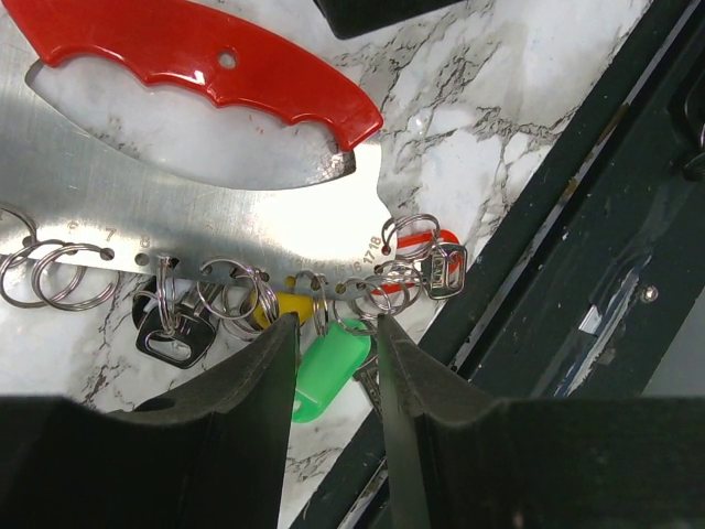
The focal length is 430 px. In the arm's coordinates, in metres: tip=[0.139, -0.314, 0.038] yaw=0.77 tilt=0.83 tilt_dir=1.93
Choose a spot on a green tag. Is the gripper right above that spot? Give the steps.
Green tag: at (336, 355)
Where the gripper would land: (315, 310)
Offset right in the picture ≈ 0.009 m
Offset up in the picture ≈ -0.020 m
Picture right, in the arm's axes = (cos(yaw), sin(yaw)) = (cos(0.77), sin(0.77)) = (0.718, 0.696)
Picture up, in the arm's axes = (-sin(yaw), cos(yaw)) = (-0.696, 0.718)
Move = offset right × picture right + offset up × picture up = 0.009 × (0.718, 0.696) + (-0.020) × (-0.696, 0.718) = (0.020, -0.008) m
Target = tip + move = (0.139, -0.314) + (0.020, -0.008) = (0.159, -0.322) m
Distance to move = √(0.020² + (-0.008)²) = 0.022 m
Lined up (within 0.02 m)? 0.022 ≥ 0.02, so no
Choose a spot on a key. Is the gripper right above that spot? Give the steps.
Key: at (182, 349)
Where the gripper would land: (315, 310)
Offset right in the picture ≈ -0.049 m
Offset up in the picture ≈ -0.011 m
Picture right, in the arm's axes = (cos(yaw), sin(yaw)) = (cos(0.77), sin(0.77)) = (0.718, 0.696)
Picture up, in the arm's axes = (-sin(yaw), cos(yaw)) = (-0.696, 0.718)
Move = offset right × picture right + offset up × picture up = -0.049 × (0.718, 0.696) + (-0.011) × (-0.696, 0.718) = (-0.028, -0.042) m
Target = tip + move = (0.139, -0.314) + (-0.028, -0.042) = (0.111, -0.356) m
Distance to move = √((-0.028)² + (-0.042)²) = 0.050 m
Lined up (within 0.02 m)? 0.050 ≥ 0.02, so no
